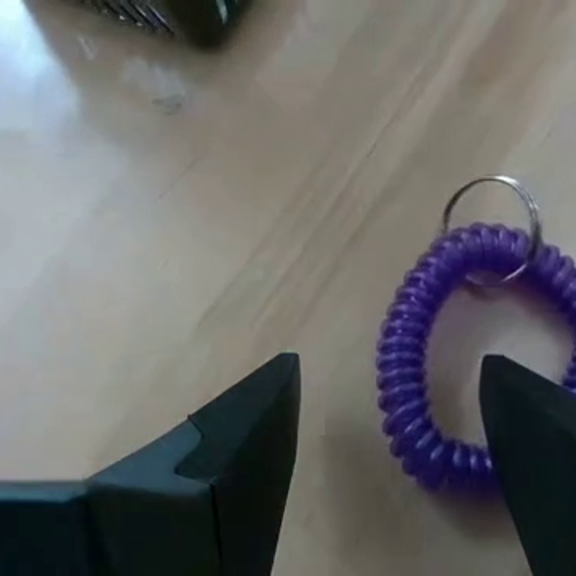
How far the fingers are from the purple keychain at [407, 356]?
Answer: The gap is 0.3 inches.
